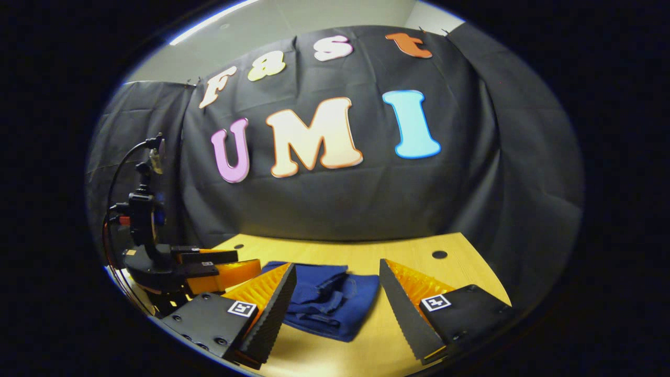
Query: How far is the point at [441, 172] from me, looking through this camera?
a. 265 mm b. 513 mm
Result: b.
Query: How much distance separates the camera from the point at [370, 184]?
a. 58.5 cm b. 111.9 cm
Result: a.
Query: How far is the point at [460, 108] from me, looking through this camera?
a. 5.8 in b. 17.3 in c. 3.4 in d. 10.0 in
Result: b.
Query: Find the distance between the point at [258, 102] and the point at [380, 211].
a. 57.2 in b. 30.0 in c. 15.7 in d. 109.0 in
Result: b.
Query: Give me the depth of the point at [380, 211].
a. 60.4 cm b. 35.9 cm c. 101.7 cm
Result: a.
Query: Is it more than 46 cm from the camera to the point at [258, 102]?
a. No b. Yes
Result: b.
